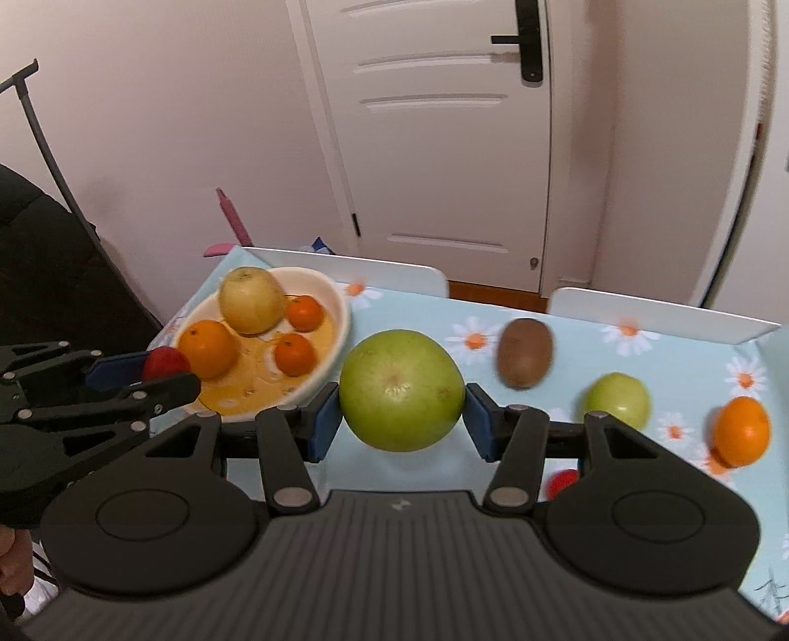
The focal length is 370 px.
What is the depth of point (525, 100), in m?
0.919
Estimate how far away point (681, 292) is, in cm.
37.0
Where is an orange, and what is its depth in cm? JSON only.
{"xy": [206, 343], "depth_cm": 31.6}
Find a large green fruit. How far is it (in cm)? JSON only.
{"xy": [401, 388], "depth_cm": 11.8}
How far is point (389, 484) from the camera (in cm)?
25.1
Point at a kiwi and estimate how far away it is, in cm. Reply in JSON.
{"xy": [524, 354], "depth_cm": 28.3}
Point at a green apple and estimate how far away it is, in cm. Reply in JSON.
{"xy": [620, 395], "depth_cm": 22.0}
